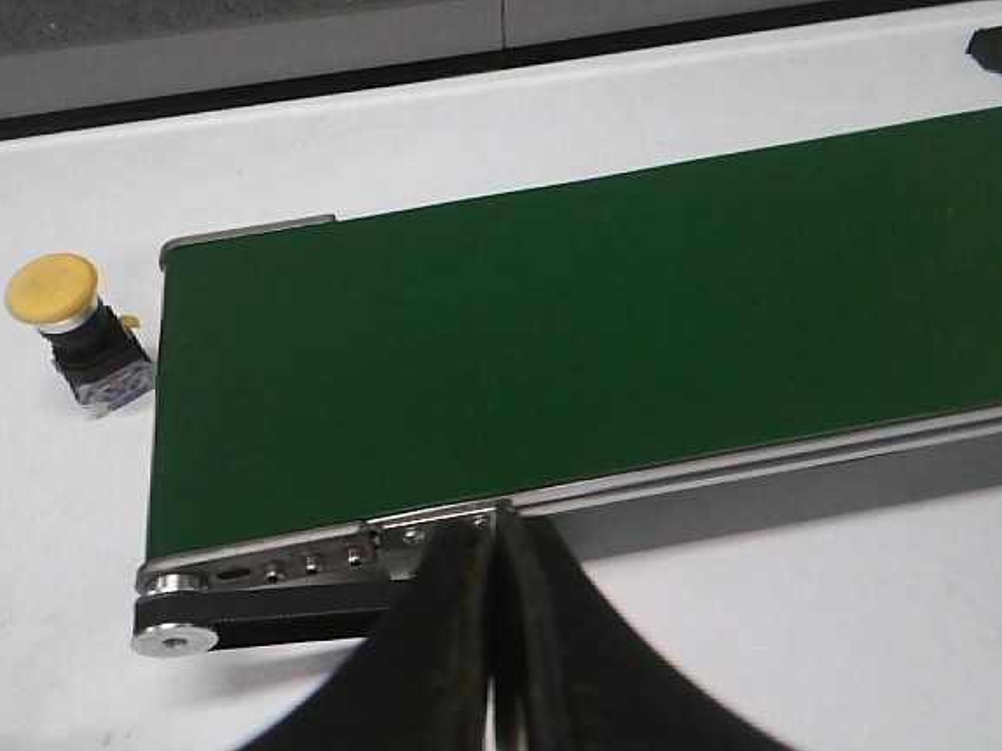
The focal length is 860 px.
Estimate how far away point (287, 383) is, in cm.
33.9
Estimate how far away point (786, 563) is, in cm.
35.7
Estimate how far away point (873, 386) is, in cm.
32.1
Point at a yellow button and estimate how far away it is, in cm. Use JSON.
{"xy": [54, 287], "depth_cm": 36.9}
